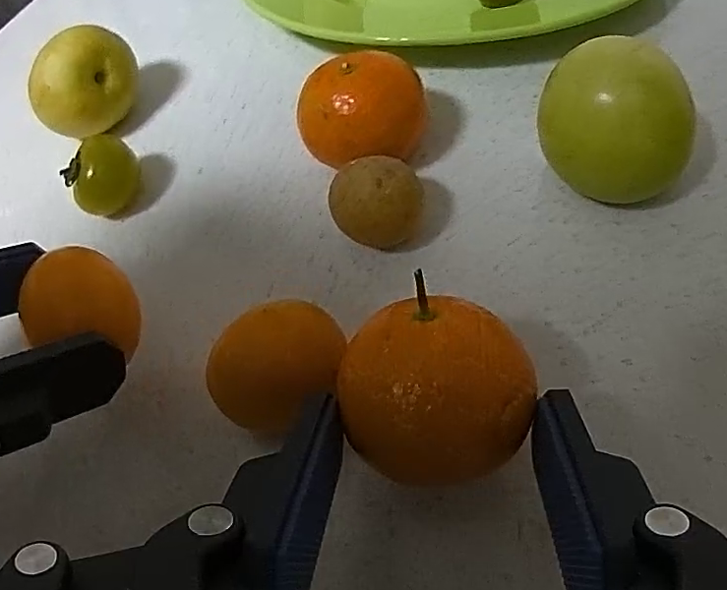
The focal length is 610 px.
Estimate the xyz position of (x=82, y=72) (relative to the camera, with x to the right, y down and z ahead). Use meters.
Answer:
(-0.115, -0.086, 0.213)

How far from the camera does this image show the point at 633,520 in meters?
0.075

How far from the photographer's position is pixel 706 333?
0.145 meters

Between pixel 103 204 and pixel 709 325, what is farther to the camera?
pixel 103 204

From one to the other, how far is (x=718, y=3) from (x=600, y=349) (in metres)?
0.195

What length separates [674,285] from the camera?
0.155m

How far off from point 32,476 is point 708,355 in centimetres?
19.8

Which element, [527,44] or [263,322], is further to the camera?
[527,44]

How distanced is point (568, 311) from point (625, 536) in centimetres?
9.2

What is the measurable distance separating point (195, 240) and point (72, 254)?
0.063 metres

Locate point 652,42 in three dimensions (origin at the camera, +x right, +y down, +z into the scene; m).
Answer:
(0.118, -0.103, 0.213)

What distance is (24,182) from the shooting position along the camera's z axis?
241 millimetres

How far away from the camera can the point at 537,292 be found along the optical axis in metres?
0.163

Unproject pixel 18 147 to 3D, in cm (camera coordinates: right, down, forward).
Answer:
(-17.2, -6.7, 25.8)

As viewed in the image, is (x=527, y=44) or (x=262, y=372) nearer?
(x=262, y=372)

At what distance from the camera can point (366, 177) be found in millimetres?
166

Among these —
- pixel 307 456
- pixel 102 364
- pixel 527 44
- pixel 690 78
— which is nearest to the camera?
pixel 307 456

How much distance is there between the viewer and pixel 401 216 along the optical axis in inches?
6.53

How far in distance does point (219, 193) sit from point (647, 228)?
0.471 ft

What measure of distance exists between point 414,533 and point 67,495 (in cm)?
10.0

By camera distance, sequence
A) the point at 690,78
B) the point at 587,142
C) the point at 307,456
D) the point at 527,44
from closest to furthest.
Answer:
1. the point at 307,456
2. the point at 587,142
3. the point at 690,78
4. the point at 527,44

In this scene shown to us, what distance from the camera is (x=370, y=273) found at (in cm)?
17.7

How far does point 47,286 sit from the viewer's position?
0.133m
